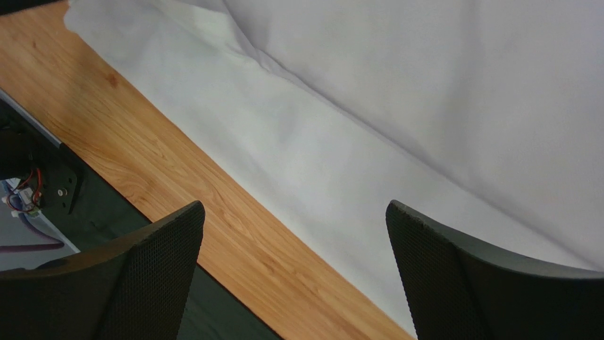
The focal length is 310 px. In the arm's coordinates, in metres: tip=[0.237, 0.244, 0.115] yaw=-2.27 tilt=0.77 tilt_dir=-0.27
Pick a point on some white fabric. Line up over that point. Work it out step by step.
White fabric: pixel (399, 58)
Spot straight below the gripper: (347, 166)
Error right in the picture ≈ 0.036 m
Error up in the picture ≈ 0.080 m
Picture right, in the arm's axes = (cos(yaw), sin(yaw)) = (cos(-2.27), sin(-2.27)) = (-0.644, -0.765)
Picture up, in the arm's axes = (-sin(yaw), cos(yaw)) = (0.765, -0.644)
Move = error right × picture right + error up × picture up = 0.036 × (-0.644, -0.765) + 0.080 × (0.765, -0.644) = (0.038, -0.079) m
Target = tip + move = (0.237, 0.244) + (0.038, -0.079) = (0.275, 0.165) m
Distance to move = √(0.038² + (-0.079)²) = 0.088 m
Lined up to begin with (within 0.02 m)? 0.088 ≥ 0.02, so no
